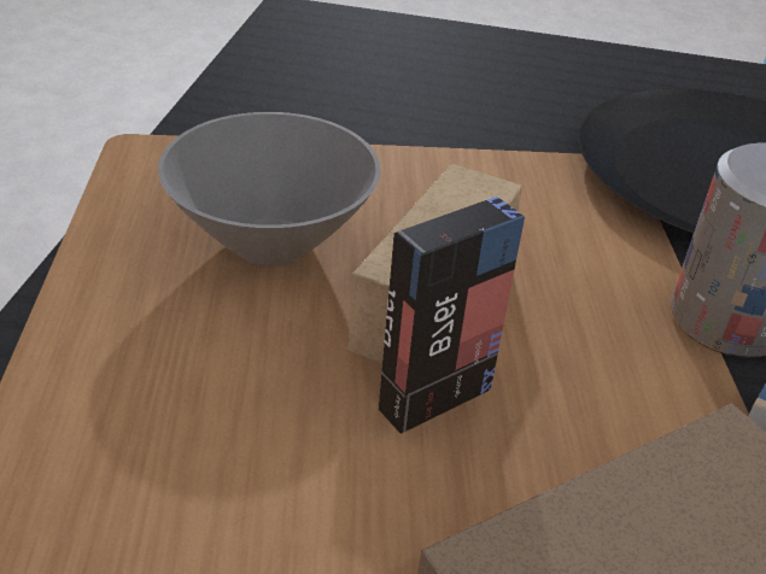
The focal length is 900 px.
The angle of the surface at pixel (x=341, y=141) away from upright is 28 deg.
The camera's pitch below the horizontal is 39 deg.
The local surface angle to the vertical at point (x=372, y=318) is 0 deg.
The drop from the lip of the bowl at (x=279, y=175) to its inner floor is 58 mm.
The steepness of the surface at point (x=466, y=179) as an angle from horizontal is 0 deg.
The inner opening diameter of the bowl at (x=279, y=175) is 132 mm.
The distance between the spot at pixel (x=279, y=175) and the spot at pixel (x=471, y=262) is 231 mm.
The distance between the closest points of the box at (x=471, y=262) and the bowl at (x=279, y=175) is 93 mm.
